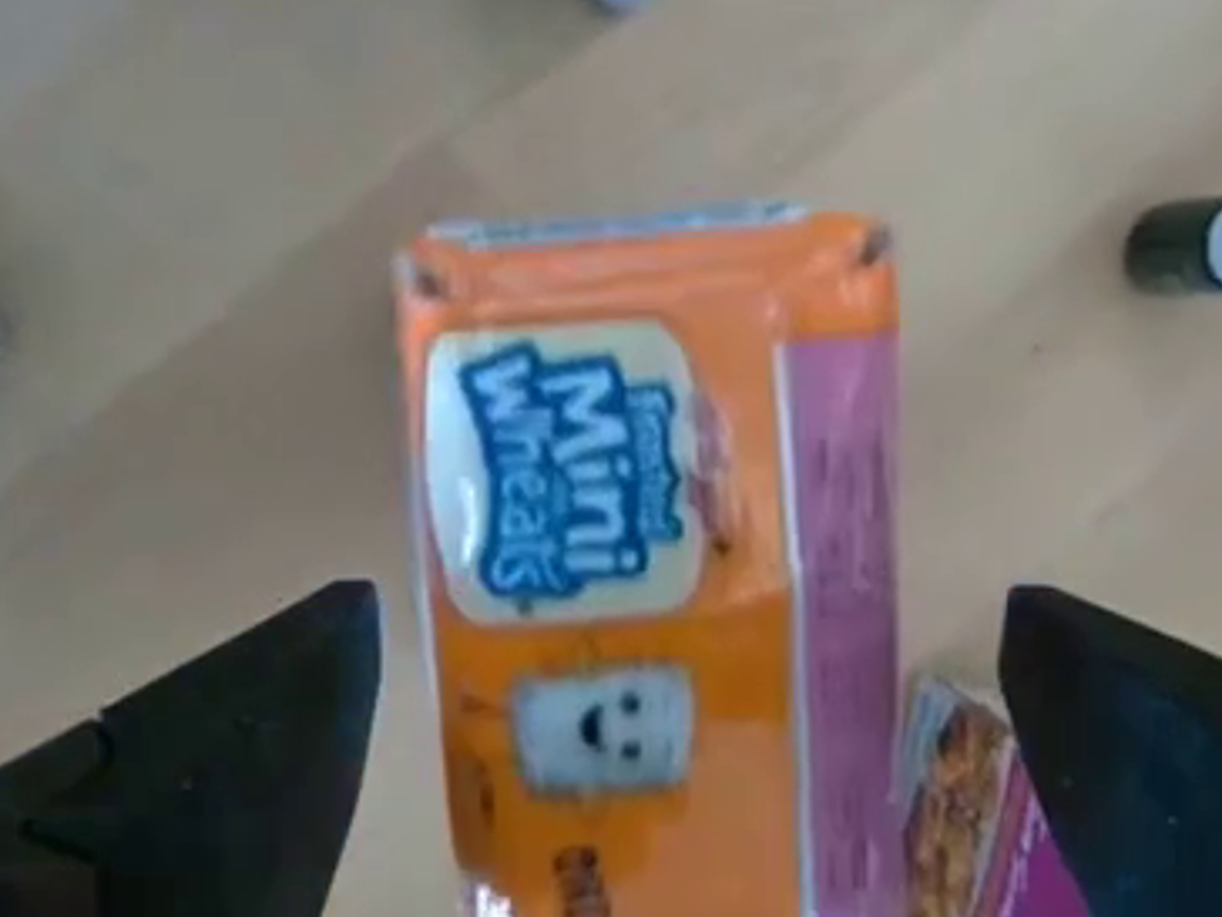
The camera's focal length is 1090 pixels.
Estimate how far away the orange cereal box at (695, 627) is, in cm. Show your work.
Real size: about 3.7 cm
Opposite edges: (431, 645), (893, 615)
Size in the image = sqrt((893 - 431)^2 + (645 - 615)^2) = 463 px
Depth = focal length * real size / size in the image = 1090 * 3.7 / 463 = 8.7 cm
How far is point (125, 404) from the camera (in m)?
0.20
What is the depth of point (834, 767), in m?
0.09
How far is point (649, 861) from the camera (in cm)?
8.7
